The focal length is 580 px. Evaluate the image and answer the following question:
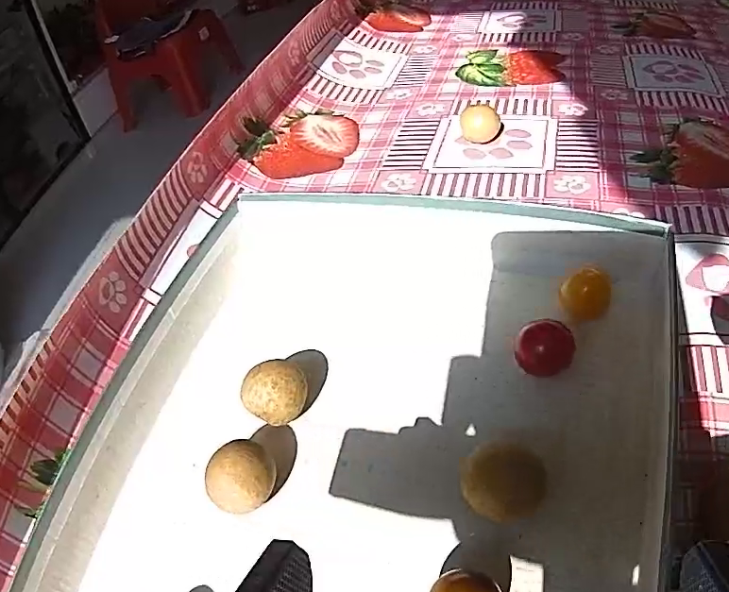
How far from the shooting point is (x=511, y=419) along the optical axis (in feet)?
0.662

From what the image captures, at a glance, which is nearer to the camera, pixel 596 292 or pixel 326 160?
pixel 596 292

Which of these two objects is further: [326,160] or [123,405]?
[326,160]

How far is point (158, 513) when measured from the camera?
8.18 inches

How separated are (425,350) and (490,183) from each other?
0.408ft

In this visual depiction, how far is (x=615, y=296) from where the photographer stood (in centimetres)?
23.1

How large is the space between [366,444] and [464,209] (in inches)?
4.30

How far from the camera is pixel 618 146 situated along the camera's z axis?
0.320 m

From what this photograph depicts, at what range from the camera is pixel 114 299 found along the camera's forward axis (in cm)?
26.4

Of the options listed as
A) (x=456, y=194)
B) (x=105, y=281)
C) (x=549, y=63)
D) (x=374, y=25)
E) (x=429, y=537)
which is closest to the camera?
(x=429, y=537)

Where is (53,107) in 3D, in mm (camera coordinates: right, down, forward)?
(-1117, -689, 1776)

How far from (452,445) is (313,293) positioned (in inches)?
4.19

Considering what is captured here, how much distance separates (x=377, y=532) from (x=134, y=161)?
1869 millimetres

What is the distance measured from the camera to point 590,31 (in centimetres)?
46.1

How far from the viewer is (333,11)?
47.0cm

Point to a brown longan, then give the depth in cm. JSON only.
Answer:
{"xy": [503, 481], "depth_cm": 16.3}

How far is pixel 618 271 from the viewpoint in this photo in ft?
0.768

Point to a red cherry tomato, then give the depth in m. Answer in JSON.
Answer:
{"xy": [544, 347], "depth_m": 0.201}

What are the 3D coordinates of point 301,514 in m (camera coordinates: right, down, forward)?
(-0.024, 0.075, 0.194)
